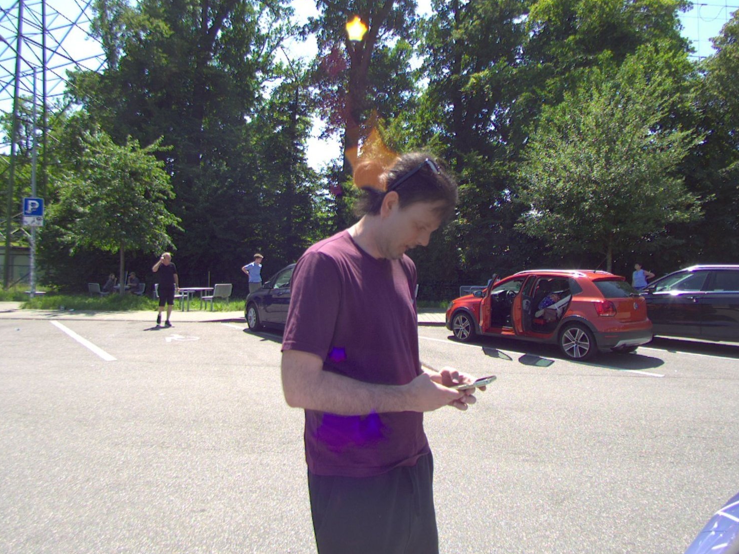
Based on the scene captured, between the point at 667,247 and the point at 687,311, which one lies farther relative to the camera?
the point at 667,247

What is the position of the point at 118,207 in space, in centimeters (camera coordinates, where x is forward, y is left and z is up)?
(1739, 912, 243)

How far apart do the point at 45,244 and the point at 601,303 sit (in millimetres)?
31035

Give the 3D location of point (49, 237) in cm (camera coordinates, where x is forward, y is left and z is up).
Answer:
(2839, 1915, 228)

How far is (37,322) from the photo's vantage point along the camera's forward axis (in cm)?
1226

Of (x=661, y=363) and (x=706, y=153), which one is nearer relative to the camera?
(x=661, y=363)

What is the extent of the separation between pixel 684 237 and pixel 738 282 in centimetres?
1261

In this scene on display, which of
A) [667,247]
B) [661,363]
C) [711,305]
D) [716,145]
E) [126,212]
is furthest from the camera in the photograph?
[716,145]

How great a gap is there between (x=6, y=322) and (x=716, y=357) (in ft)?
51.2

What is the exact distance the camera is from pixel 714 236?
78.9 feet

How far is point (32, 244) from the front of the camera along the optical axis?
96.2ft

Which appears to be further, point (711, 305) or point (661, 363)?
point (711, 305)

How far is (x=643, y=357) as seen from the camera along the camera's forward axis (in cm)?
888

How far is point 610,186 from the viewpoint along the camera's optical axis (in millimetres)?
17181

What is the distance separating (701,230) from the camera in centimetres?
2156

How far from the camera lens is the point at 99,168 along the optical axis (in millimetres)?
18085

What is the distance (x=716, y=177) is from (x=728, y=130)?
2.21m

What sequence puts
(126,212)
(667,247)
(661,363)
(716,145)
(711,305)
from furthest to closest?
(716,145) → (667,247) → (126,212) → (711,305) → (661,363)

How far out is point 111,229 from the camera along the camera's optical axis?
1721cm

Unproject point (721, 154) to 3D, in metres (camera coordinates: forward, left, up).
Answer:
(21.76, -14.56, 4.93)

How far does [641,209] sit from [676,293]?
6.91 metres

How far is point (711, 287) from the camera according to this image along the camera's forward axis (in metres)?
9.66

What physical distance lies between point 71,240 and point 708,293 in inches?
765
